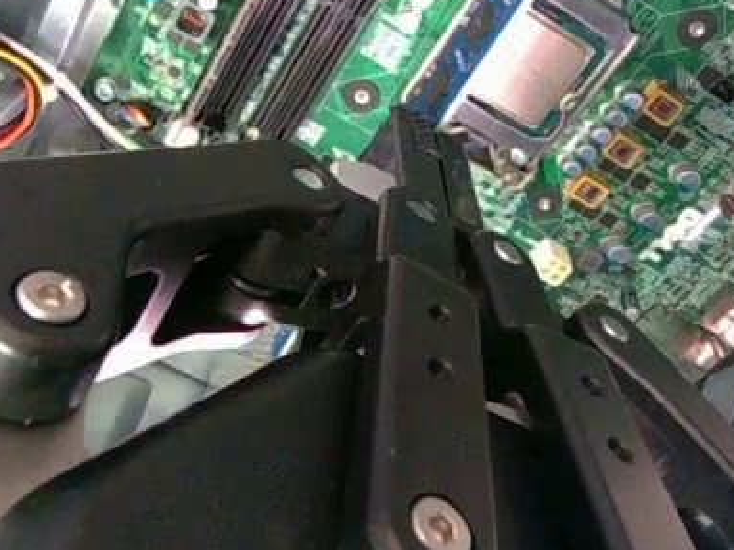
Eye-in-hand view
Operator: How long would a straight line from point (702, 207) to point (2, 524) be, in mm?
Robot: 257 millimetres
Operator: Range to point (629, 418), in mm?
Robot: 96 millimetres
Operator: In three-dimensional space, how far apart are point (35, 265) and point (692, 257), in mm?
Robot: 254 millimetres
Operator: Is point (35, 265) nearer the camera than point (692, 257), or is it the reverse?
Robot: point (35, 265)
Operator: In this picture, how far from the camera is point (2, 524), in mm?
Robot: 61 millimetres
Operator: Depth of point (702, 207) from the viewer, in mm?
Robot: 267 millimetres
